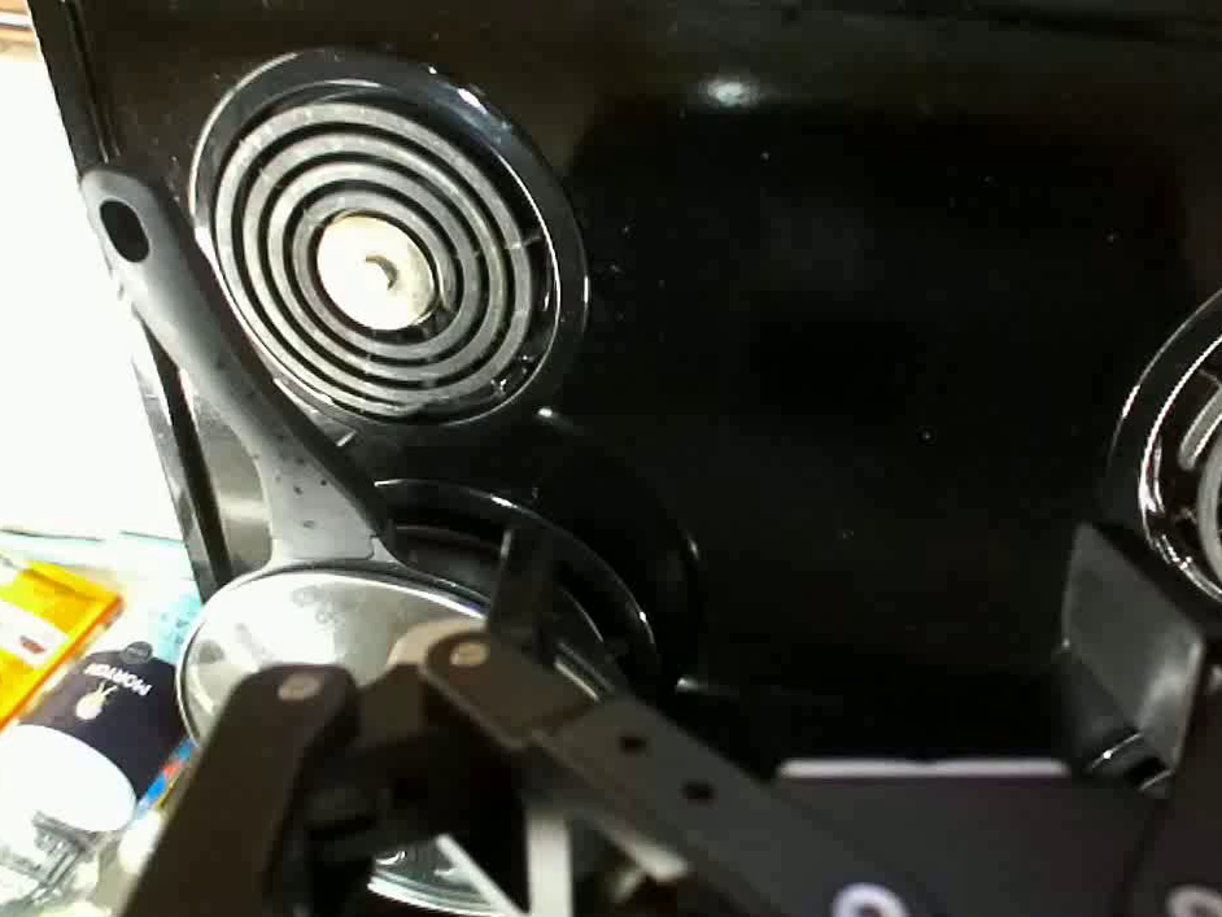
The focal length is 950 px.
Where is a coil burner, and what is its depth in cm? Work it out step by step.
Pixel: (379, 202)
Opposite edges: (312, 51), (472, 422)
Span in the image = √((472 - 312)² + (422 - 51)²) = 404 px
Actual span ≈ 17.3 cm
Distance from the camera = focal length · actual span / span in the image = 950 · 17.3 / 404 = 40.7 cm
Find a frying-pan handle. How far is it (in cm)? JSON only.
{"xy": [327, 514], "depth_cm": 42.5}
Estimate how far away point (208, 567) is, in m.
0.563
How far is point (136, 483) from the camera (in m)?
0.615
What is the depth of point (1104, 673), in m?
0.149
